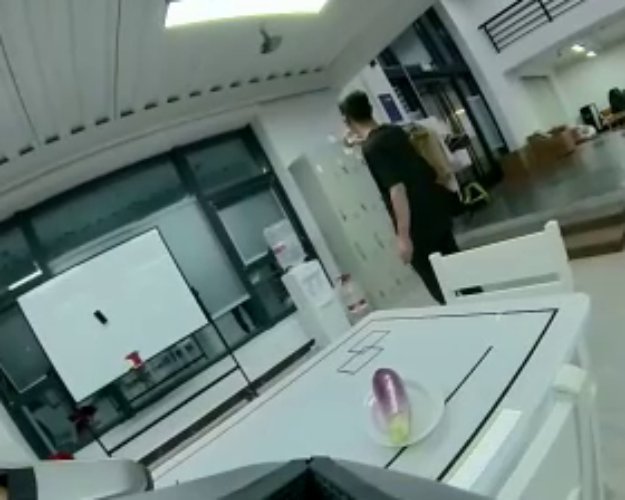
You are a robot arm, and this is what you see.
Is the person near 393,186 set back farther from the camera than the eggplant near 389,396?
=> yes
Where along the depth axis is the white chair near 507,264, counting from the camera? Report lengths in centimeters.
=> It's roughly 75.7 centimeters from the lens.
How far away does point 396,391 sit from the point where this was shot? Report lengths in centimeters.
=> 42.7 centimeters from the camera.
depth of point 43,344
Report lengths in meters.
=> Its depth is about 1.926 meters.
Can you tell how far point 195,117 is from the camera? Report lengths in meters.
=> That's 3.240 meters.
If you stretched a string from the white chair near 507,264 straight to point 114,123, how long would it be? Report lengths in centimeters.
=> I'd say 331.9 centimeters.
